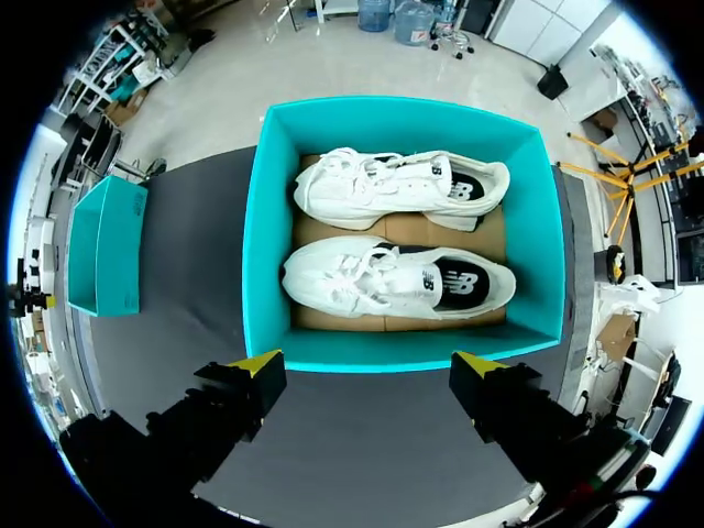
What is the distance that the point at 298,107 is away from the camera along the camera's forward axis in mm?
217

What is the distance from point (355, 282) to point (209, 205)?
1.093ft

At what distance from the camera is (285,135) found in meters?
0.27

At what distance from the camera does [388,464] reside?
0.33 m

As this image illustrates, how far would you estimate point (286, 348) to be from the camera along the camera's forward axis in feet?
0.80

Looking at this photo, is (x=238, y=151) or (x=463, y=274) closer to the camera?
(x=463, y=274)

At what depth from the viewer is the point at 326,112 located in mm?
235

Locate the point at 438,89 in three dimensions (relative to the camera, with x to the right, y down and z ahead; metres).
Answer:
(0.455, -1.200, 1.134)

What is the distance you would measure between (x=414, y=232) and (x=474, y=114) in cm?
19.7

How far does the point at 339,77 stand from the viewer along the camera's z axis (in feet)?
3.34

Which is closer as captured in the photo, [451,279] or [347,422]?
[451,279]

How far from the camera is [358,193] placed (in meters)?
0.26

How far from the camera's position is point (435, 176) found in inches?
9.43

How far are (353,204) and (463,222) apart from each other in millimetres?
168

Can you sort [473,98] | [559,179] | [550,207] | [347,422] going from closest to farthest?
[550,207] < [347,422] < [559,179] < [473,98]

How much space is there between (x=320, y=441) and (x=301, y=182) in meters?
0.43

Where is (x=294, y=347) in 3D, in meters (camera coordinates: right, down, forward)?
(-0.088, 0.089, 0.250)

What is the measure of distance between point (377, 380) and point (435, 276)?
19.9cm

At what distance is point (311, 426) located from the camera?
1.098 ft

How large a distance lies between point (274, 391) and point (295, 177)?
31.7 cm

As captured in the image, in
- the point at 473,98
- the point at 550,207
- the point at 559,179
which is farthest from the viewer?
the point at 473,98

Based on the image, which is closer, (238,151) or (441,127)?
(441,127)

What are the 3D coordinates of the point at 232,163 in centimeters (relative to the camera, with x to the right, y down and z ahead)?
(-26.1, -20.5, 35.0)
